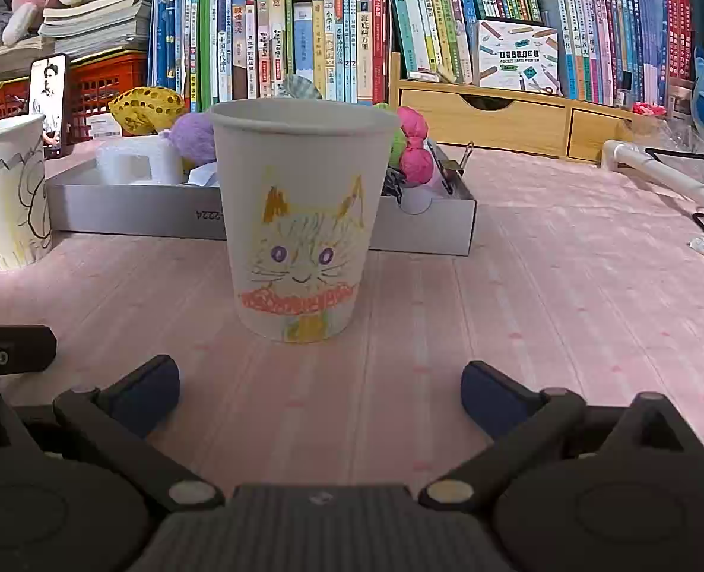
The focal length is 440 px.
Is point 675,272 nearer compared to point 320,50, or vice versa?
point 675,272

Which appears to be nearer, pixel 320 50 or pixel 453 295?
pixel 453 295

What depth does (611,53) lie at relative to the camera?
498 millimetres

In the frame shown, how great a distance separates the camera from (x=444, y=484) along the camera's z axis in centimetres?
6.3

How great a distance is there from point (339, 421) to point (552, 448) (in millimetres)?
80

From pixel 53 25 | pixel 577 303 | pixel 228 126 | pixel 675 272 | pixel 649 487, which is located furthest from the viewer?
pixel 53 25

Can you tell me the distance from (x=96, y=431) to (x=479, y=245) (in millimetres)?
243

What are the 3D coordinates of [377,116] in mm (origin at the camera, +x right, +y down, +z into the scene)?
(11, -70, 173)

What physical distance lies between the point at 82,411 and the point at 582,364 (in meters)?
0.175

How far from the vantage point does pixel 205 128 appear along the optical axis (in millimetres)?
303

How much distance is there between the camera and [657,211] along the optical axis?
0.357 m

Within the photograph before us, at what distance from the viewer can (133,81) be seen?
536 millimetres

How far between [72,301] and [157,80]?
0.502 m

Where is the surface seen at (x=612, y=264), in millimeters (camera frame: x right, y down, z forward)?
(170, -12, 252)

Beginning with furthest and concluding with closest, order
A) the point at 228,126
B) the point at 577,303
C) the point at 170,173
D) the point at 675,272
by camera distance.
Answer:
the point at 170,173 → the point at 675,272 → the point at 577,303 → the point at 228,126

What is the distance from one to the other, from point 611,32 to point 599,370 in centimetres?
58.4

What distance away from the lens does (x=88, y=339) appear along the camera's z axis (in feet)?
0.544

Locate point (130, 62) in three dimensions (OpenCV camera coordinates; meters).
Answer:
(-0.315, -0.318, 0.517)

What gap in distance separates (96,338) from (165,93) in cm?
23.3

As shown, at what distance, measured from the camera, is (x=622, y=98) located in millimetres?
510

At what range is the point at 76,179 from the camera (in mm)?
276

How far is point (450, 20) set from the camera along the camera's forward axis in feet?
1.790

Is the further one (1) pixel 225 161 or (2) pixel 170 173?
(2) pixel 170 173
